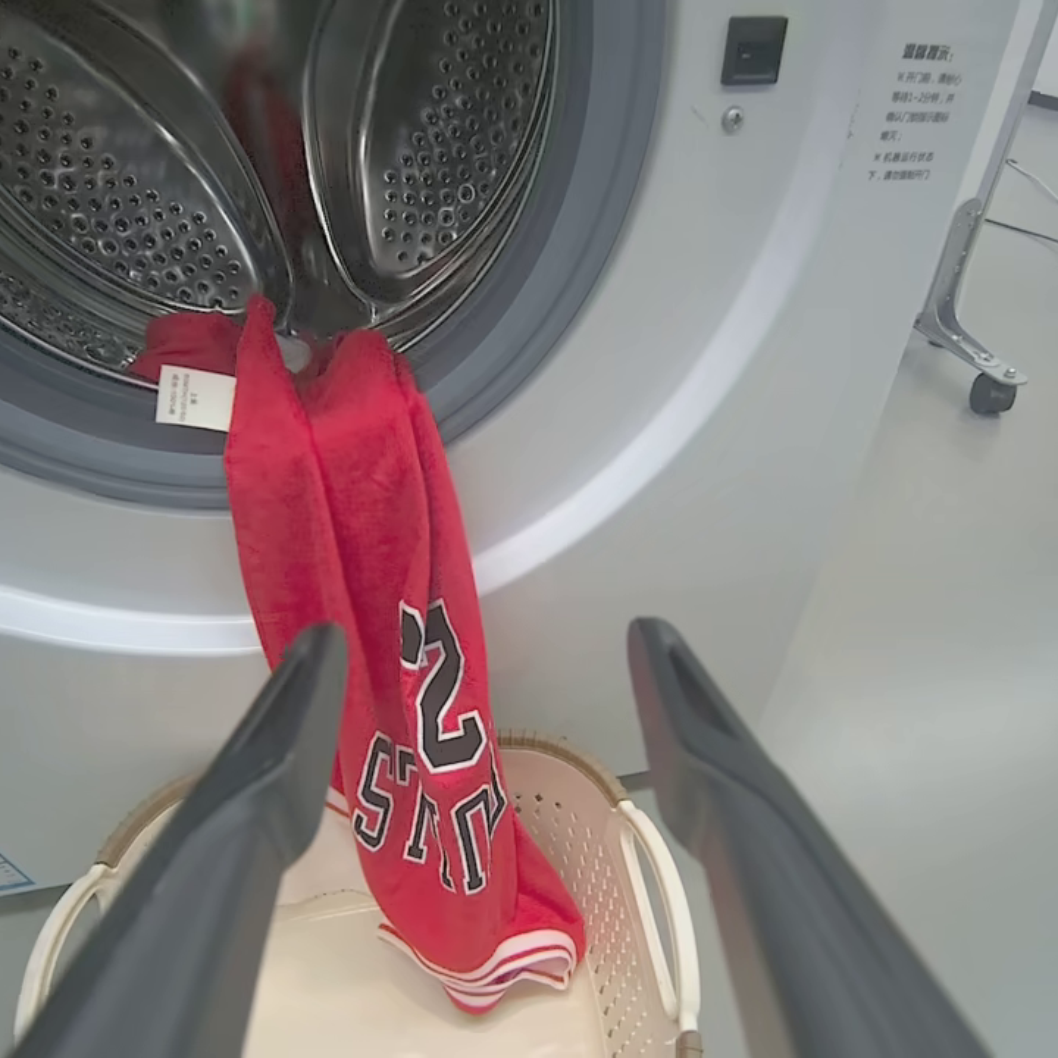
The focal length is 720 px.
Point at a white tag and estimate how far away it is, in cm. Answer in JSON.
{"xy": [194, 398], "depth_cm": 30.2}
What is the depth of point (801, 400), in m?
0.321
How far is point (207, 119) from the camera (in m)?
0.514
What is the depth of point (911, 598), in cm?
69.4
